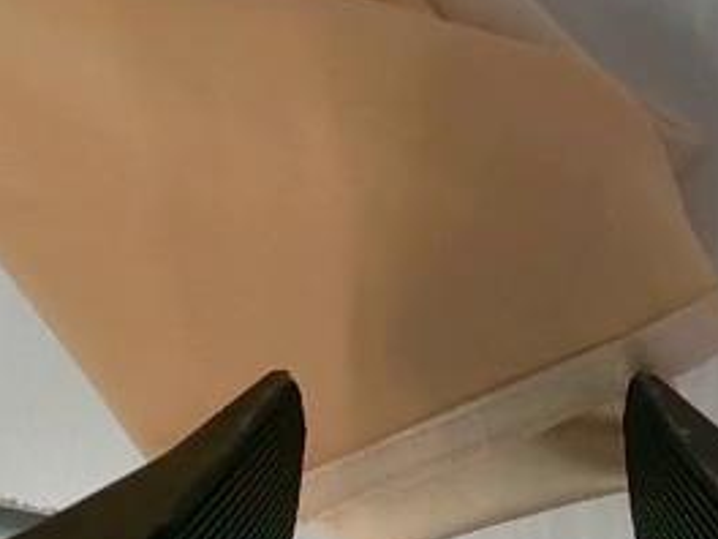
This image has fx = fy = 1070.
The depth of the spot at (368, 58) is 165 mm.
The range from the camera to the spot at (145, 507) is 98 mm.
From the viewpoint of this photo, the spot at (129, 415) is 214 mm away.
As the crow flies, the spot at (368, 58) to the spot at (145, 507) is 88 mm.
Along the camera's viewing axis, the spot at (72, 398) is 238 mm out.
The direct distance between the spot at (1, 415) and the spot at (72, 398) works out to 22 mm.
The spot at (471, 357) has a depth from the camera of 172 mm.
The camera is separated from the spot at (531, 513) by 184 mm.
